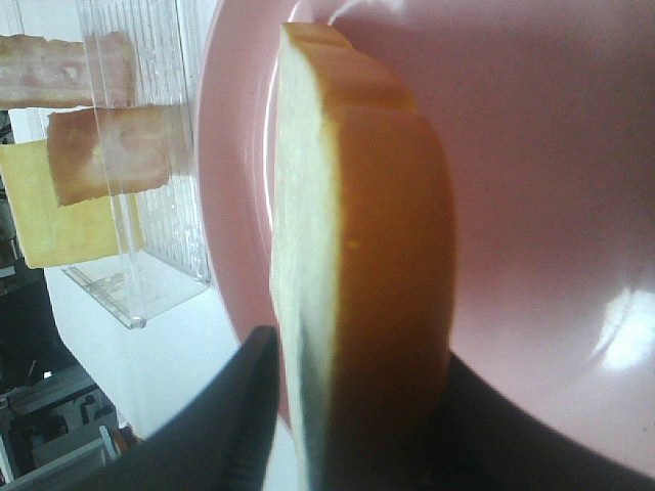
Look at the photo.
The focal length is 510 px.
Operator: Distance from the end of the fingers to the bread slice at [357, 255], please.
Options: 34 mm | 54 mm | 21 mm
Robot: 54 mm
